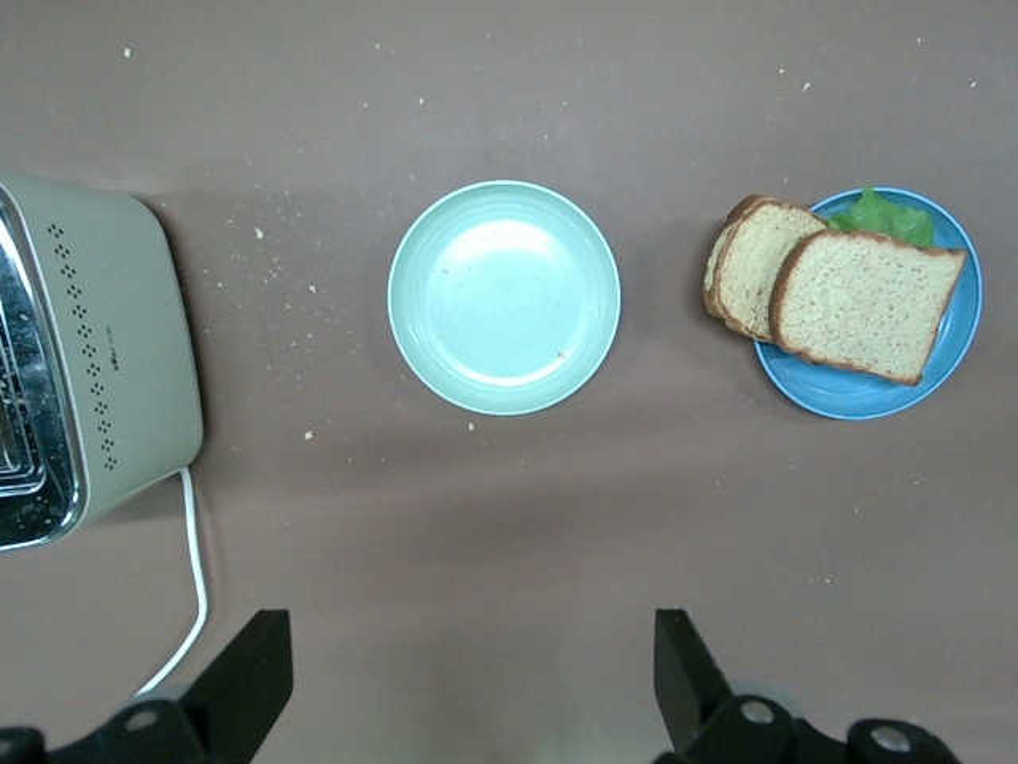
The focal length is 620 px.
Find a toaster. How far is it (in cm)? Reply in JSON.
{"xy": [101, 413], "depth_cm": 41.4}
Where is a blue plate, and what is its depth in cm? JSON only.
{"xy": [503, 277], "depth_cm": 53.9}
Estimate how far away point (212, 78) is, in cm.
51.5
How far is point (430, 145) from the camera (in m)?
0.525
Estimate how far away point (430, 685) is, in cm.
61.5
